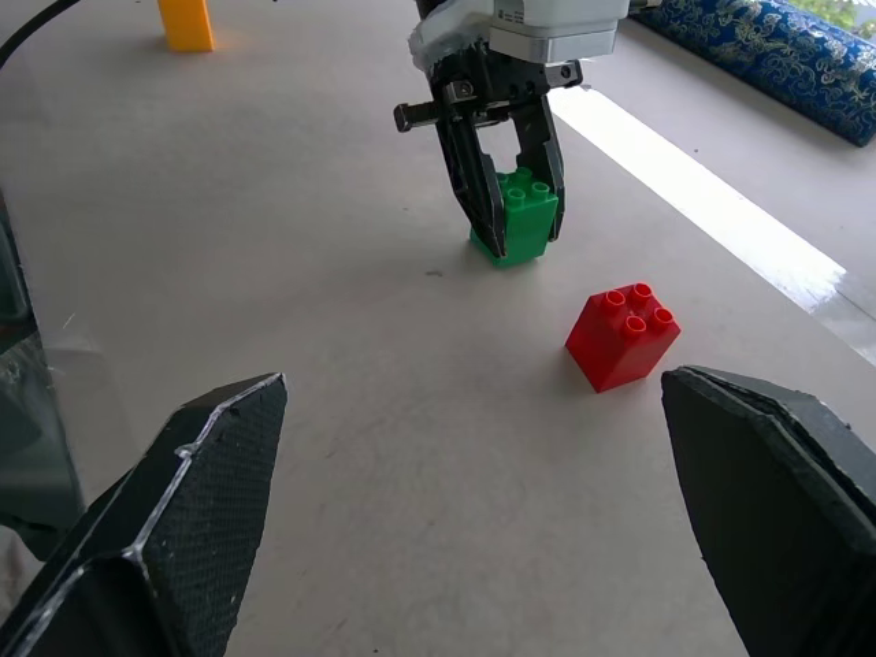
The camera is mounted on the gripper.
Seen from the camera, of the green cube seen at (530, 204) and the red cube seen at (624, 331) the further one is the green cube.
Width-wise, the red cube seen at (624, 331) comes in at 4cm.
